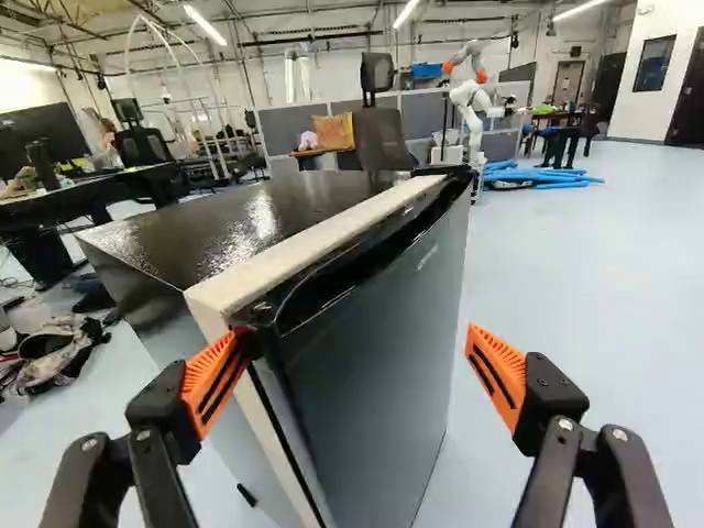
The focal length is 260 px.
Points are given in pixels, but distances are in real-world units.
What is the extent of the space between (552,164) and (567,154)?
58.2cm

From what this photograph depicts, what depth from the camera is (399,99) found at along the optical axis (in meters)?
3.218

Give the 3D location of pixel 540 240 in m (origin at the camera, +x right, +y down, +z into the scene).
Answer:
(1.349, -0.258, 1.976)

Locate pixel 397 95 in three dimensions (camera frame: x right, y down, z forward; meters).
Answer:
(0.432, -2.189, 3.189)

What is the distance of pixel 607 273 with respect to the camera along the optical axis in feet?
4.958

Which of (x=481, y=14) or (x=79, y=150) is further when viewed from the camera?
(x=481, y=14)

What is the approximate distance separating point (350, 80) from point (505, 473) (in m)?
7.983

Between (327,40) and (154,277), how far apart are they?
8.207 meters

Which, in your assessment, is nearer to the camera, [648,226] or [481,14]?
[648,226]

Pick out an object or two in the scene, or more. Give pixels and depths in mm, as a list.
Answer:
- fridge door (380, 364): 290 mm

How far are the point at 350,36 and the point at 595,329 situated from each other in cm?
793.7

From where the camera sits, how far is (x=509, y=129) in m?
3.452

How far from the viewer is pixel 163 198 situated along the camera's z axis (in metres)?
2.111

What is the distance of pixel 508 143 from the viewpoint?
3552 millimetres

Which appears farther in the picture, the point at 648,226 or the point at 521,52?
the point at 521,52

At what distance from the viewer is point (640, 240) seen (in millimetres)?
1836

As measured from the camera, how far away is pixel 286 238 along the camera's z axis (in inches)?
10.26

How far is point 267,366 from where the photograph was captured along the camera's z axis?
0.170 meters
